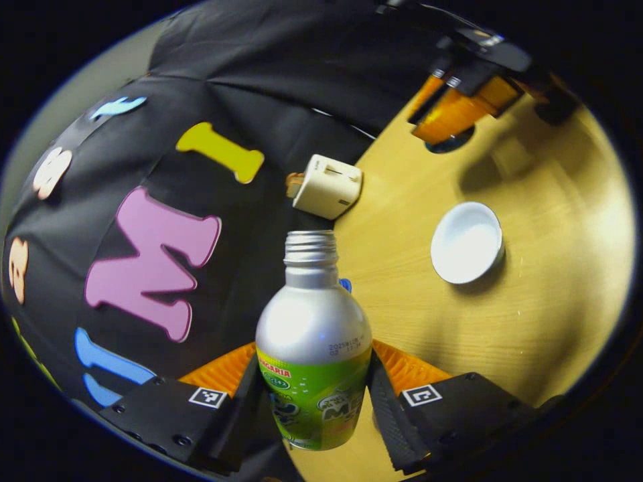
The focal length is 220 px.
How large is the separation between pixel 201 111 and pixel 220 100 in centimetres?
12.1

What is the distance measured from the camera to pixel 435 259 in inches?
6.90

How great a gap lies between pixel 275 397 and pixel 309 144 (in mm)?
848

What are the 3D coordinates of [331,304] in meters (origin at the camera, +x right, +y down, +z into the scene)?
(0.004, 0.031, 0.091)

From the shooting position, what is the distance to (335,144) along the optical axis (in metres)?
0.79

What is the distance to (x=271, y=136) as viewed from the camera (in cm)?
71.0

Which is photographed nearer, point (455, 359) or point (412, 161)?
point (455, 359)

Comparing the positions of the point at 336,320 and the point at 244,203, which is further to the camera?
the point at 244,203

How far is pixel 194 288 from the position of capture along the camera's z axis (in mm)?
429

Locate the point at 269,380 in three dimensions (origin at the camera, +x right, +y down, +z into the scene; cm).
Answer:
(-2.6, 8.1, 8.7)

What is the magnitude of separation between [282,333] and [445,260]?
15.4cm

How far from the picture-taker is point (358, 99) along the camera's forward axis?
0.66 metres

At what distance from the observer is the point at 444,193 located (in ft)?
0.90

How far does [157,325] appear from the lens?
34.9 centimetres

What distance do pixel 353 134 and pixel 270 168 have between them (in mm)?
420

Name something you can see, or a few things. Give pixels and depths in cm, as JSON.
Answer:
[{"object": "white teacup", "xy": [466, 242], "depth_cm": 16.2}]

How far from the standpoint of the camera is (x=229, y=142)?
607mm

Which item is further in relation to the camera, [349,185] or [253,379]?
[349,185]
